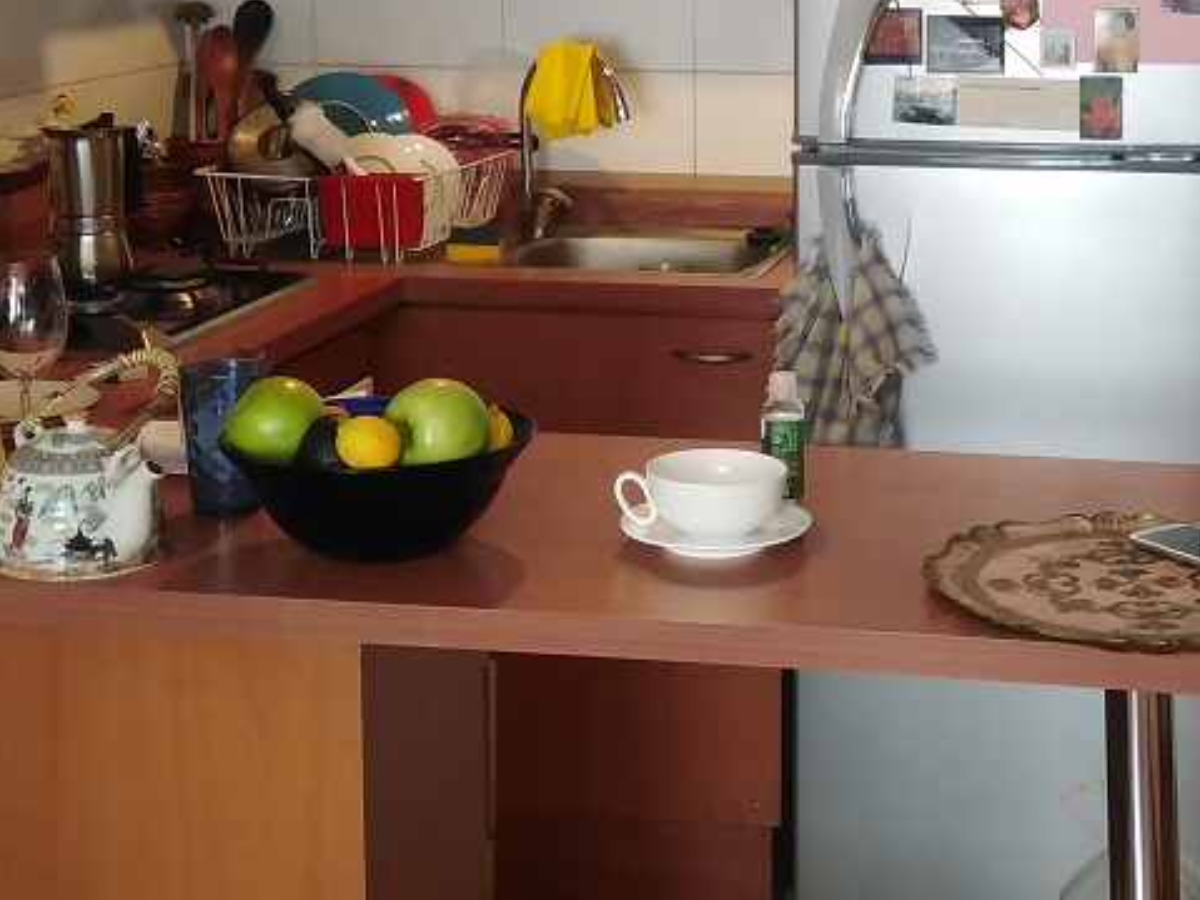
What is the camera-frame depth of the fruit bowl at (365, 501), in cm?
187.8
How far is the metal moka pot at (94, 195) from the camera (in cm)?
282.0
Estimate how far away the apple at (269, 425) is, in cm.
187.5
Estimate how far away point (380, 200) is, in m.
3.310
